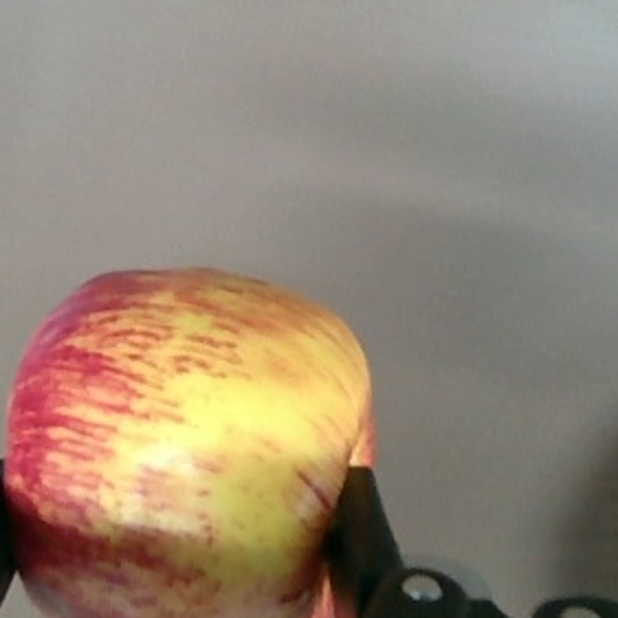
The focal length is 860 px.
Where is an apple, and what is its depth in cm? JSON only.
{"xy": [190, 412], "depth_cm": 13.3}
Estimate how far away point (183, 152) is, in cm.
39.7
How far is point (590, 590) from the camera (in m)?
0.472
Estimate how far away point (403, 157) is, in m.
0.402
